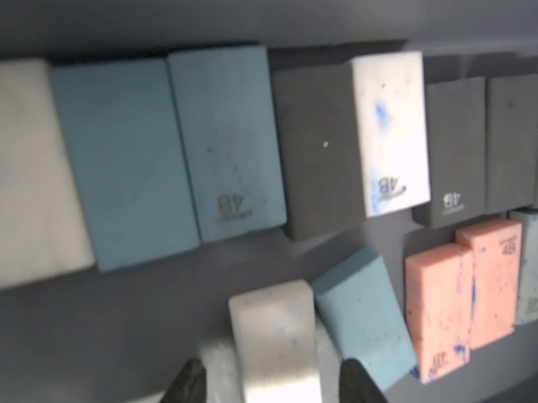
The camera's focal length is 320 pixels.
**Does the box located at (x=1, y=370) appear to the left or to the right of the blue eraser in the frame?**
left

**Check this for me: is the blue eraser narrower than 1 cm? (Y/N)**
N

